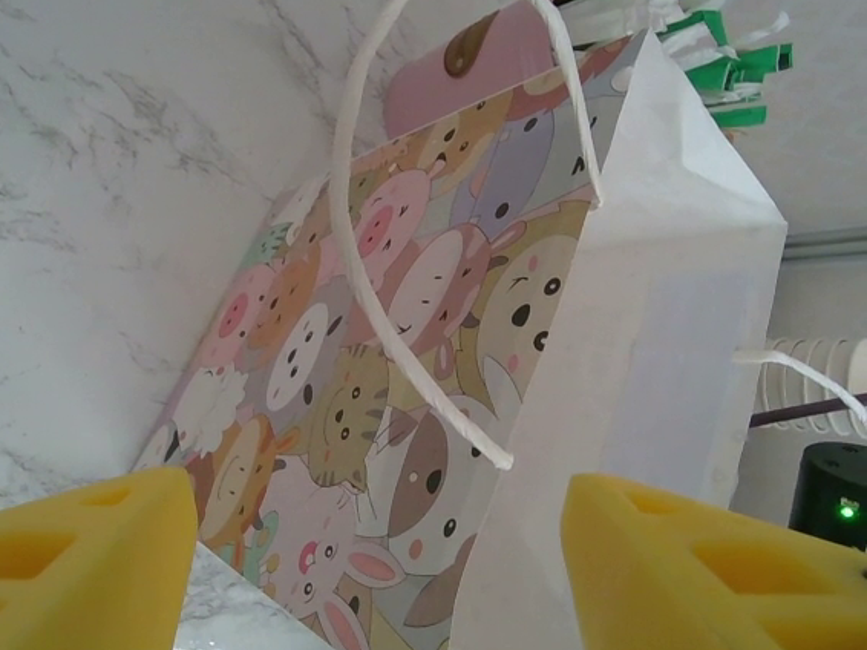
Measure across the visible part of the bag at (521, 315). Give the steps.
Actual size ≈ 20.6 cm
Opposite edges: (339, 648), (663, 56)
Size in the image = √((663 - 339)² + (648 - 56)²) = 675 px
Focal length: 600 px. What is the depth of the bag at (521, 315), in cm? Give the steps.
Depth = focal length × actual size / size in the image = 600 × 20.6 / 675 = 18.3 cm
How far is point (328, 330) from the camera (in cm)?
24.7
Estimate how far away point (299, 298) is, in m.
0.29
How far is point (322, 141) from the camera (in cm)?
42.7
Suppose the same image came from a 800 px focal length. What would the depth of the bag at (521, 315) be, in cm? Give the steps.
Depth = focal length × actual size / size in the image = 800 × 20.6 / 675 = 24.4 cm
